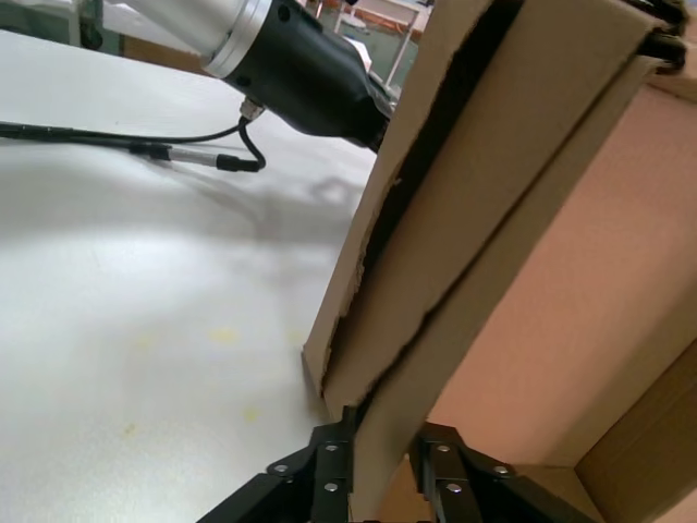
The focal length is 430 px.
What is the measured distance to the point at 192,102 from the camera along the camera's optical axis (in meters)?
0.432

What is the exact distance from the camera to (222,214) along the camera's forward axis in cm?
32.3

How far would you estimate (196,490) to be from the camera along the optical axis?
0.182m

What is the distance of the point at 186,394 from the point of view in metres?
0.211

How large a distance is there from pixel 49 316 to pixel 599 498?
0.989 feet

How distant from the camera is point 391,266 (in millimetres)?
164

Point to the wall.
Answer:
[479, 283]

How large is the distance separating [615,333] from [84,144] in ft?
1.212

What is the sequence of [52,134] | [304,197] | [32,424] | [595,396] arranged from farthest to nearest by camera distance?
[304,197] → [52,134] → [595,396] → [32,424]

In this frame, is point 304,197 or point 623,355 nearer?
point 623,355

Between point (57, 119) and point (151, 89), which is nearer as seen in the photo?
point (57, 119)

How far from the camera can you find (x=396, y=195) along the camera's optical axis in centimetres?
15.4

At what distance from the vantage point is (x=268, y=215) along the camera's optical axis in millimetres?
345

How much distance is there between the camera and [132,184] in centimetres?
30.7

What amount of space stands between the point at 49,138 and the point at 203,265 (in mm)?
153

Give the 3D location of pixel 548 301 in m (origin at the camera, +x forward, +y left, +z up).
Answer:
(0.184, -0.085, -0.016)

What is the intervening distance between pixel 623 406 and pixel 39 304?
309 mm

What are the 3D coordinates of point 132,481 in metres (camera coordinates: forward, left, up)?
(0.175, 0.091, -0.090)
